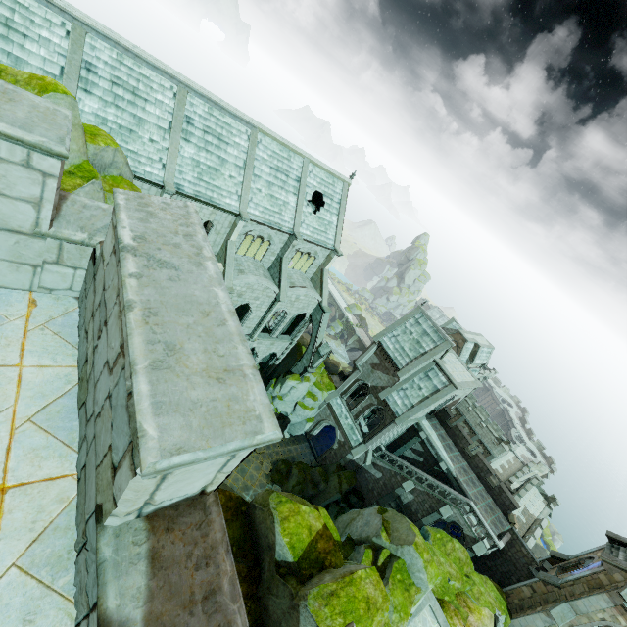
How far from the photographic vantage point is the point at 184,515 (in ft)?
6.34

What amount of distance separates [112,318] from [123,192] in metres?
1.17

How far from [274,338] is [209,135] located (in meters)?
20.6

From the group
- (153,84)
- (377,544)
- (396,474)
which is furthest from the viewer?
(396,474)

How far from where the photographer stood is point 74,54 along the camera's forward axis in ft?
59.8

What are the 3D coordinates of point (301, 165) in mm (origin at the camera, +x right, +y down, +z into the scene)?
(-1176, -14255, 30109)

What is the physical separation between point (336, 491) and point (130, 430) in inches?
1419

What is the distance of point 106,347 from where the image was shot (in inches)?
89.1

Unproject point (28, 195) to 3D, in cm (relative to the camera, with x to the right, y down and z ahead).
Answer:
(-249, -103, 275)

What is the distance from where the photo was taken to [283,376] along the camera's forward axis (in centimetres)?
3631

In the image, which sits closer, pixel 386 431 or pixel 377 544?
pixel 377 544

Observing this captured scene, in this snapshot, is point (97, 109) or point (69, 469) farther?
point (97, 109)

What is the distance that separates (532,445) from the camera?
227 ft

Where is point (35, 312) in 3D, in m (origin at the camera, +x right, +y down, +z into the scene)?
(-2.88, -0.02, 3.25)

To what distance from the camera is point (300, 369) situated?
117 ft

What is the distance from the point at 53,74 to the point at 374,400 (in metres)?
35.7

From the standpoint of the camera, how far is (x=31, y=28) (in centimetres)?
1706

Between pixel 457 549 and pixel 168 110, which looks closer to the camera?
pixel 168 110

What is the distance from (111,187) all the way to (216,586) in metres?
16.0

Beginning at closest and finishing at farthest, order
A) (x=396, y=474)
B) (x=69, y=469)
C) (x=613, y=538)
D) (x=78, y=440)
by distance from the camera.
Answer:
1. (x=69, y=469)
2. (x=78, y=440)
3. (x=613, y=538)
4. (x=396, y=474)

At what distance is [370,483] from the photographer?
34.4 meters

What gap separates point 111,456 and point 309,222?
3135 centimetres

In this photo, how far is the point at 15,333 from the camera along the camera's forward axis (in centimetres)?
299
